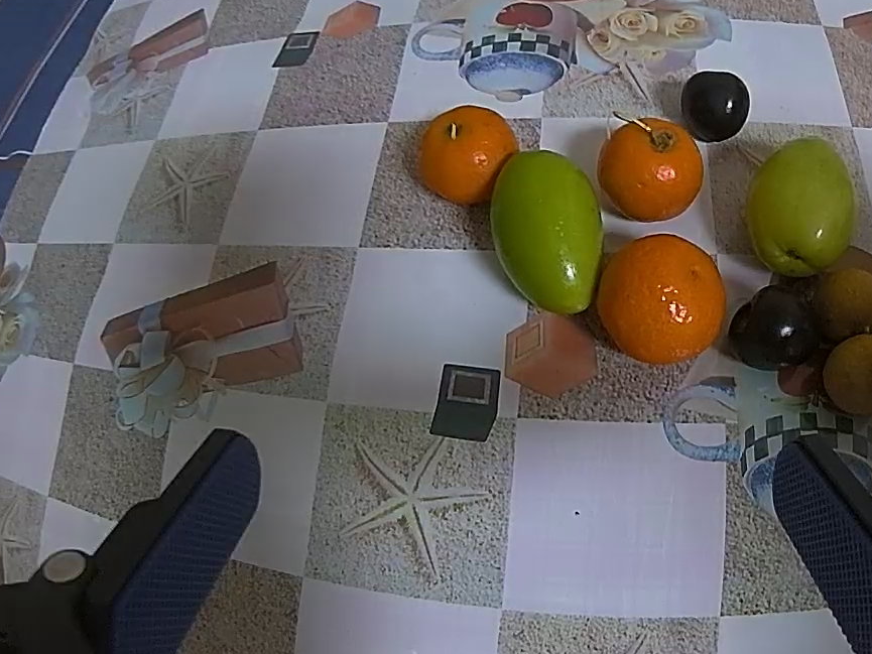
**I'd like the real length of the green fruit located at (541, 210), please.**
52 mm

**I want to know how far the brown fruit located at (861, 369) is from the camera.**
163 mm

**Jaw opening for the green fruit located at (541, 210)?**
33 mm

**At what distance from the camera does the green fruit located at (541, 210) appear?**
189 mm

